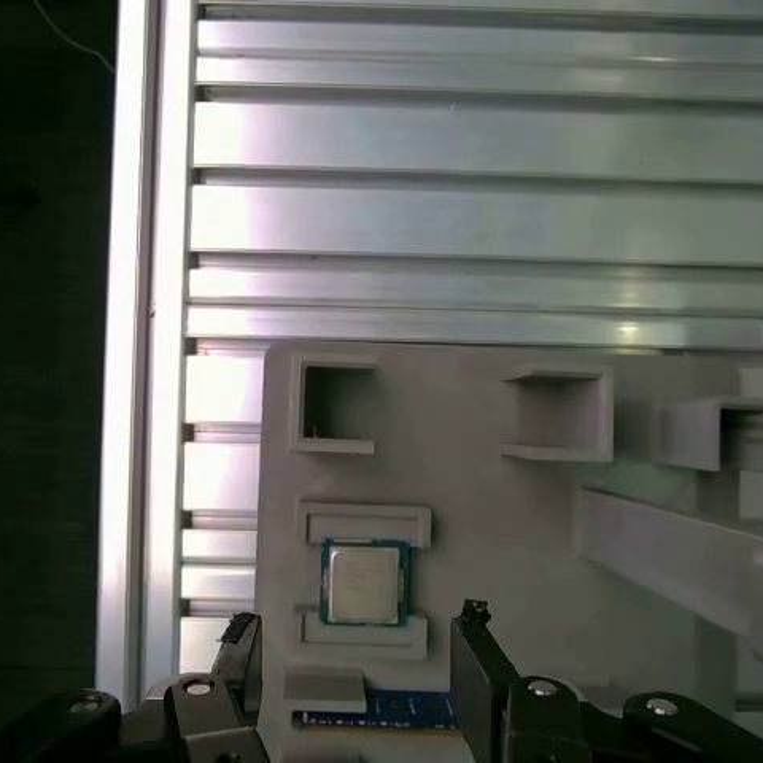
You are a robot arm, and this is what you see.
### the cpu located at column 364, row 584 how wide
Report lengths in meters. Round it. Tell me briefly.
0.04m

### What's the straight distance from the grey tray located at column 480, row 509 over to the cpu located at column 364, row 584, in meters? Round it. Answer in a sentence.
It comes to 0.06m.

